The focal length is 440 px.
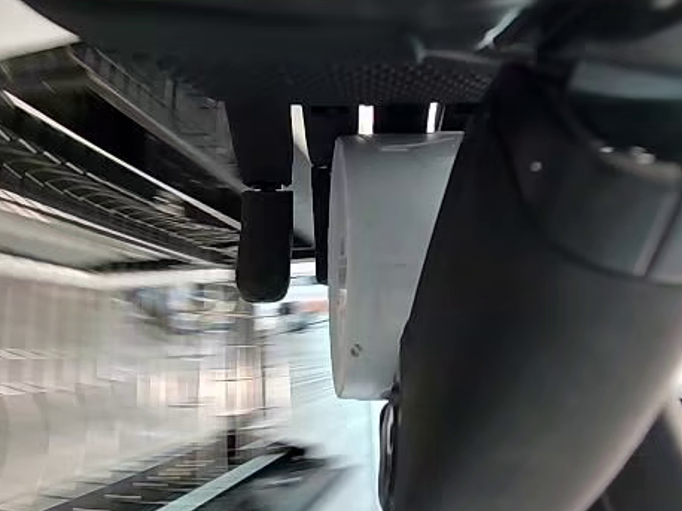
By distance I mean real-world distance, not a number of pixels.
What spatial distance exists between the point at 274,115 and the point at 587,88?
0.324 ft

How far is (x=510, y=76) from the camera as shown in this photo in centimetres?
4.7

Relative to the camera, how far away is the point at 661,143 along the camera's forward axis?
41 millimetres

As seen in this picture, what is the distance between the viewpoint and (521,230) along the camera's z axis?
1.77 inches

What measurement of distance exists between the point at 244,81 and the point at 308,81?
12mm

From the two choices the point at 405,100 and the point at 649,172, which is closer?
the point at 649,172

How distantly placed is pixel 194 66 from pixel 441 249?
0.05 metres

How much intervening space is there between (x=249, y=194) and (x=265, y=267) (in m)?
0.03

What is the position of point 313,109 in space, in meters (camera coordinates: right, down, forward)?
(-0.007, -0.041, 0.124)

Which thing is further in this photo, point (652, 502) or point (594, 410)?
point (652, 502)

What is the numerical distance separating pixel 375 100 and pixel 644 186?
0.209 feet

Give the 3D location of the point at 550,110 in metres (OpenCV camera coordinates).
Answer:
(0.021, -0.014, 0.043)

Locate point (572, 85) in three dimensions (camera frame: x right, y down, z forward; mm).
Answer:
(23, -17, 42)

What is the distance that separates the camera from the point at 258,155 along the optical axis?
0.14 m

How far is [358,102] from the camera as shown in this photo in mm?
94

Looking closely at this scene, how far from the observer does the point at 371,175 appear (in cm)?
10.1

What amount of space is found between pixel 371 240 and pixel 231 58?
47mm

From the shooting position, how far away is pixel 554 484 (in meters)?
0.06

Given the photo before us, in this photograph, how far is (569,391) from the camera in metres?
0.05

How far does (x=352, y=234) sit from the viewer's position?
0.10 m

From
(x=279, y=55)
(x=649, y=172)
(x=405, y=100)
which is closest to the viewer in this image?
(x=649, y=172)

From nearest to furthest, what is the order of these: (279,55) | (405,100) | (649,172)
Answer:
(649,172), (279,55), (405,100)
